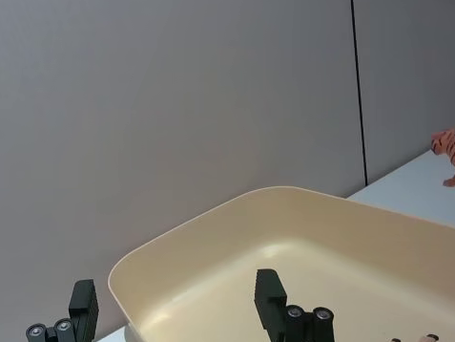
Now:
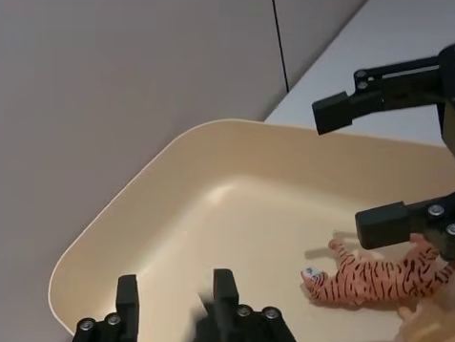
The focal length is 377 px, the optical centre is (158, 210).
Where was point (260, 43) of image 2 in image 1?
[341, 137]
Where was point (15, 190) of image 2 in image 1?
[109, 192]
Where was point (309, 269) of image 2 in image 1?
hidden
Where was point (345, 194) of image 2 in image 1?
[384, 268]
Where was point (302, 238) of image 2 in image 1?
[335, 298]
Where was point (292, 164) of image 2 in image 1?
[340, 234]
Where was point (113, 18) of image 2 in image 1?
[210, 93]
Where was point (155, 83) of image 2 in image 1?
[234, 146]
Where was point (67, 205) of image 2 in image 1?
[142, 217]
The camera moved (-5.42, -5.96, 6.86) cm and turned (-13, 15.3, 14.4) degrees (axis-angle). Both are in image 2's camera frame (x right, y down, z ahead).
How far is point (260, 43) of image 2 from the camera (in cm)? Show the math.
Same point in image 1: (341, 137)
Lens distortion: small
Corrected for the turn = (341, 137) rotated by (13, -15.3, -14.4) degrees = (205, 21)
Shift in x = 205 - 260 = -55 px
Pixels from centre = 205 - 158 = 47 px
Depth = (focal length · move right - pixels from centre · move ahead) / shift = (377 · (-5.42) - 47 · 6.86) / (-55) = (-2043.34 - 322.42) / (-55) = -2365.76 / (-55) = 43.0 cm
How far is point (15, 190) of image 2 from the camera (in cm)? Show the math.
Same point in image 1: (109, 192)
Lens distortion: small
Corrected for the turn = (109, 192) rotated by (13, -15.3, -14.4) degrees = (-18, 128)
Shift in y = 128 - 190 = -62 px
Pixels from centre = 128 - 210 = -82 px
Depth = (focal length · move down - pixels from centre · move ahead) / shift = (377 · (-5.96) - (-82) · 6.86) / (-62) = (-2246.92 - (-562.52)) / (-62) = -1684.4 / (-62) = 27.2 cm
